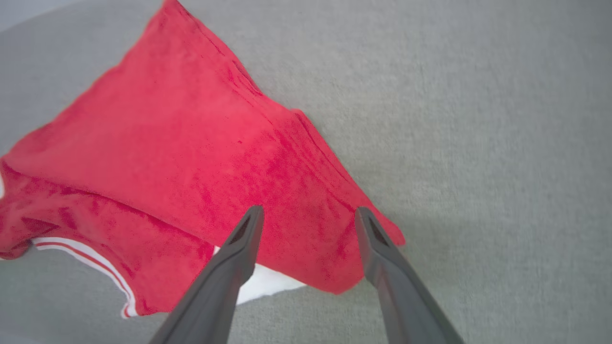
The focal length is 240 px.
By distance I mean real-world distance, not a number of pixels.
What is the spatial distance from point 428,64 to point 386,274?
0.20 m

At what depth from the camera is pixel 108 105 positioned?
242mm

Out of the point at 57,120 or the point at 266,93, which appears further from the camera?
the point at 57,120

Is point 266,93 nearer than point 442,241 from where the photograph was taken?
No

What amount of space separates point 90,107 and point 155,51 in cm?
9.2

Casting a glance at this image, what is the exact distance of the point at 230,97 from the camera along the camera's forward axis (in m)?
0.21

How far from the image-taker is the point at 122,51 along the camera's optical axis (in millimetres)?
266

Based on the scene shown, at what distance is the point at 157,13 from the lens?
26.8 cm

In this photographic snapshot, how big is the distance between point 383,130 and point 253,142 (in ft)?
0.35

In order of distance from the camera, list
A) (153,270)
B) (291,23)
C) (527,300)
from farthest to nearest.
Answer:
(291,23)
(153,270)
(527,300)

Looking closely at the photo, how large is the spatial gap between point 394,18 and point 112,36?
32.8 centimetres

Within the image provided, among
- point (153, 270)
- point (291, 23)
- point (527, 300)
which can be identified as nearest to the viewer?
point (527, 300)

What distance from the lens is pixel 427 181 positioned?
180mm

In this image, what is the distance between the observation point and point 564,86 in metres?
0.18

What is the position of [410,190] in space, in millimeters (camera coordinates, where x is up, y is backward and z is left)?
(0, -181, -80)

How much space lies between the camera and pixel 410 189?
0.18 metres

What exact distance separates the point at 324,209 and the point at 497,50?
0.661 feet

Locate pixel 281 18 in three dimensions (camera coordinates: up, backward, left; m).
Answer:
(0.174, -0.236, 0.025)

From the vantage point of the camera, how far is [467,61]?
0.640 feet

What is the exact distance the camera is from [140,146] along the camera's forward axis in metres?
0.22

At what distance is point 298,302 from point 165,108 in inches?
8.42

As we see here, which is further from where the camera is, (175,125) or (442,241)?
(175,125)

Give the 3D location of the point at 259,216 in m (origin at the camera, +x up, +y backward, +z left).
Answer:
(-0.011, -0.098, 0.019)
